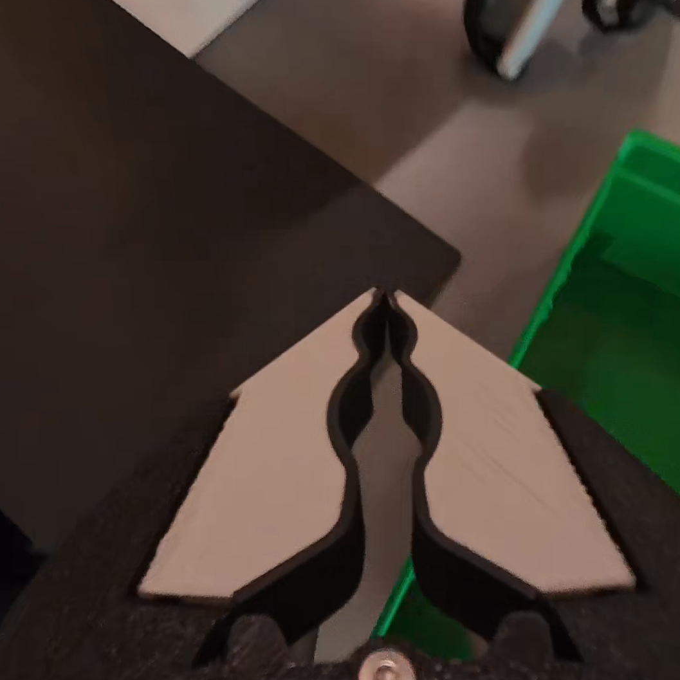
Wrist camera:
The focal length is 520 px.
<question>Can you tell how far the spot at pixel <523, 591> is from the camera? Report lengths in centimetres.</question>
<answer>6.1</answer>
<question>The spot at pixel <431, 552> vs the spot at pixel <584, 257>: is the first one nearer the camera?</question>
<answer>yes</answer>
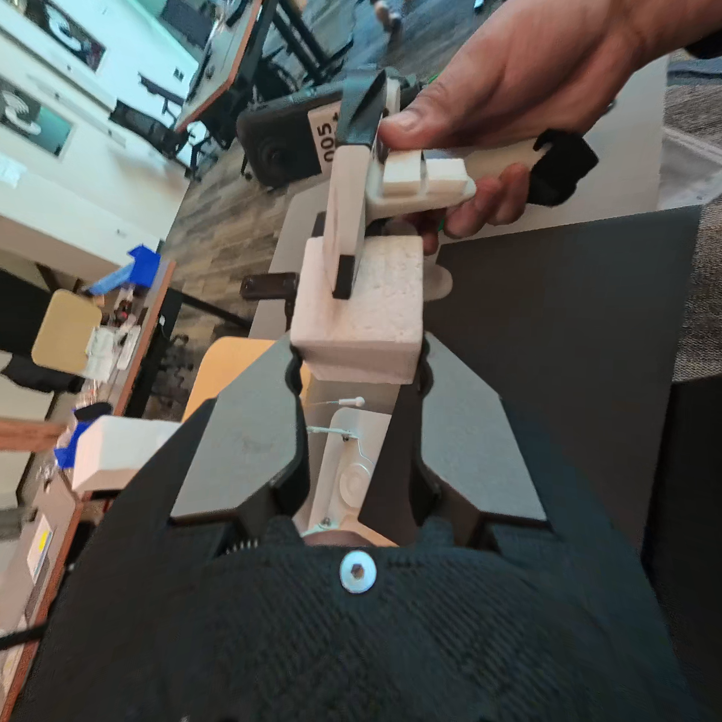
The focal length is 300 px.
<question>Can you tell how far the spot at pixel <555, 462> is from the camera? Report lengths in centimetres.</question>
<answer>7.3</answer>
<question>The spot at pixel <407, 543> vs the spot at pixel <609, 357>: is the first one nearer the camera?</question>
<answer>no</answer>
